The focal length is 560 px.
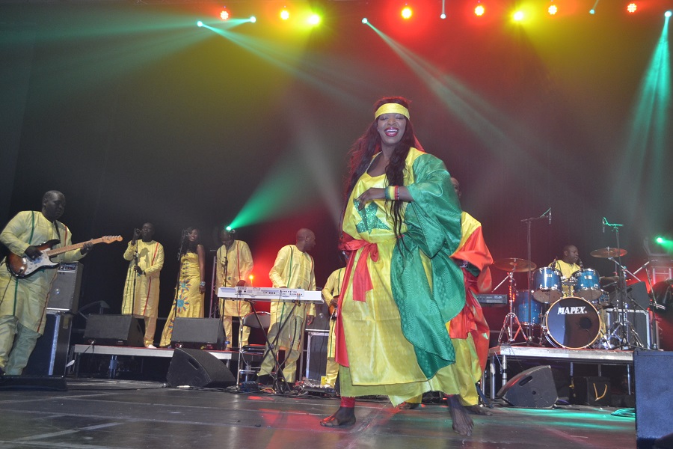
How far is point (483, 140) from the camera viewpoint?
10.6m

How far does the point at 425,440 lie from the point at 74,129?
9.28 meters

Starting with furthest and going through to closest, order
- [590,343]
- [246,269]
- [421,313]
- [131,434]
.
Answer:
[246,269] → [590,343] → [421,313] → [131,434]

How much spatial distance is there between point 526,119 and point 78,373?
8831 mm

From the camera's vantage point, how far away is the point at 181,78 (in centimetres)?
1073

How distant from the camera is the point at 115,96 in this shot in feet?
34.3

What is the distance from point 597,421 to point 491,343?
245 inches

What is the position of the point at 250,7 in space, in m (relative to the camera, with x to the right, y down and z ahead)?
(-1.52, -3.83, 9.98)

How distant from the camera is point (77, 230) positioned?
386 inches

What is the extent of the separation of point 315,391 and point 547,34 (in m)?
7.44

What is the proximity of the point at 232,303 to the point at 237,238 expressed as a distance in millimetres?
1936

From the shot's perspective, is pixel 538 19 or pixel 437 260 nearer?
pixel 437 260

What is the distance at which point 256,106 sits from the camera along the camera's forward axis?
1094cm

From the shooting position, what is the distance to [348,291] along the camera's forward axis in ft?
10.1

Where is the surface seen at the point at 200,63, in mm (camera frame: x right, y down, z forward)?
(-2572, -3039, 10680)

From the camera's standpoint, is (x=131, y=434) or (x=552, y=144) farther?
(x=552, y=144)

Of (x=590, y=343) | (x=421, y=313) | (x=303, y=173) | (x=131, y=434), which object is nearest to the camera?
(x=131, y=434)

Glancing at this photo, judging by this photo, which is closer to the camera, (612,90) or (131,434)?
(131,434)

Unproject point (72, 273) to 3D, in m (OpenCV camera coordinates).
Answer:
(-3.21, 0.60, 6.87)

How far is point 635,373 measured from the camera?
7.88 ft

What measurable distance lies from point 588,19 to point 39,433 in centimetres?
1010

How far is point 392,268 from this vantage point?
297 centimetres

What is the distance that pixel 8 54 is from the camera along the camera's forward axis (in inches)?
364
